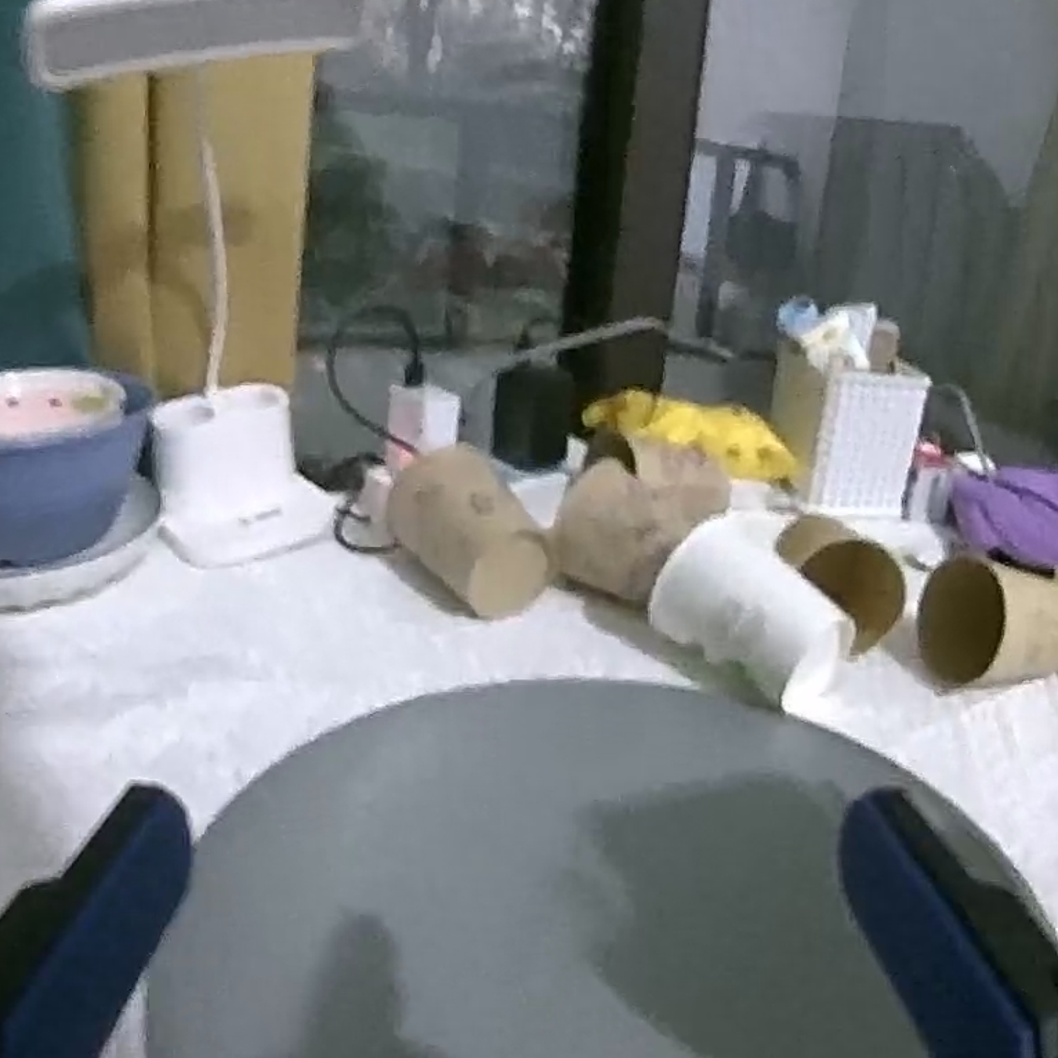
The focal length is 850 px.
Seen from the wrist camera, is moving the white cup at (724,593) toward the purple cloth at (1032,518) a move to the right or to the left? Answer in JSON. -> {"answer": "right"}
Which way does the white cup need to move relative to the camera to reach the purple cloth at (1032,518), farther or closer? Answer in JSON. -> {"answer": "farther"}
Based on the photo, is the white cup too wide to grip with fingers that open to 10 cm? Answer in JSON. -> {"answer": false}
